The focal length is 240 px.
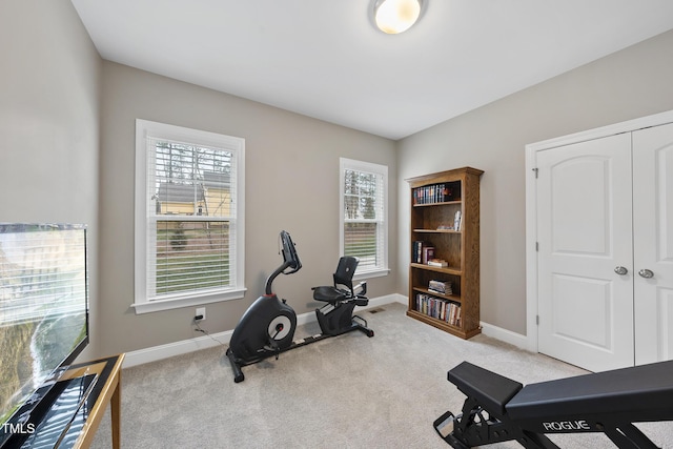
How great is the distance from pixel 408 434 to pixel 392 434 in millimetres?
97

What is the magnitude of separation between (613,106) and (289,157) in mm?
3073

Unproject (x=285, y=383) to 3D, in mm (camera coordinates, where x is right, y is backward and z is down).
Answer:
(-414, -1963, 1288)

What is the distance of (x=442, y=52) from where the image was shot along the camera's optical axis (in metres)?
2.03

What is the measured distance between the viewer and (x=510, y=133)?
105 inches

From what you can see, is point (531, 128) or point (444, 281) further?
point (444, 281)

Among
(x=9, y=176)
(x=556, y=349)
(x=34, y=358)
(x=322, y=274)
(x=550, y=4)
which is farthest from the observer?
(x=322, y=274)

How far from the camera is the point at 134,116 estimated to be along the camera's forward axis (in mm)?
2197

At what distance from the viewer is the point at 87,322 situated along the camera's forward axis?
1319 millimetres

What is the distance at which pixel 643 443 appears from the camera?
33.2 inches

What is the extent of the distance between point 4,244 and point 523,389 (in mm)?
2215

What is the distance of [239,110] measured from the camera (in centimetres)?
270

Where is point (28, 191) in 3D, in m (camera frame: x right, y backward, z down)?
(-1.50, -1.18, -0.16)

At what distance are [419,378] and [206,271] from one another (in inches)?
88.9

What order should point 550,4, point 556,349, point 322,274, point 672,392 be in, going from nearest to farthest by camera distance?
point 672,392 → point 550,4 → point 556,349 → point 322,274

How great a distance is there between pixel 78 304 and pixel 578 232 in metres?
3.66

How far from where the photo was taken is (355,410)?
1678 millimetres

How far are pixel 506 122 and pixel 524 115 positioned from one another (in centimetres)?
17

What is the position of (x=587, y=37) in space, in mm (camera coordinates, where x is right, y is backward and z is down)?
(1934, -1866, -1443)

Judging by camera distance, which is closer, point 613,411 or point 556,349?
point 613,411

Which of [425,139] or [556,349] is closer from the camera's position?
[556,349]

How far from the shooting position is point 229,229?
267cm

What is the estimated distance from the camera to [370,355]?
93.3 inches
